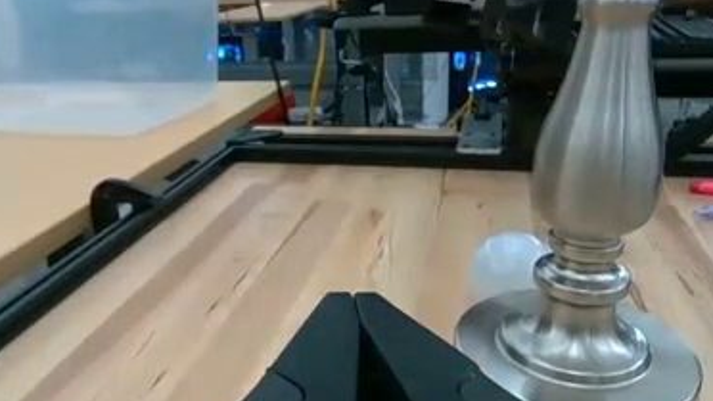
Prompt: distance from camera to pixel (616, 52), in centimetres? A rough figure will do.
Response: Around 26 cm

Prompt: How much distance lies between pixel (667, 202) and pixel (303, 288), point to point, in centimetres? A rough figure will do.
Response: Around 38 cm

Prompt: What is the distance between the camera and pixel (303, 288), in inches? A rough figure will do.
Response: Around 19 in

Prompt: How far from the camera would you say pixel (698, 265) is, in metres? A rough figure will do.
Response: Around 0.50 m

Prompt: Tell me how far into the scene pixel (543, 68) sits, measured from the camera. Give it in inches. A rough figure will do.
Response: Around 25 in

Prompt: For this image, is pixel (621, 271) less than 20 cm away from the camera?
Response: No

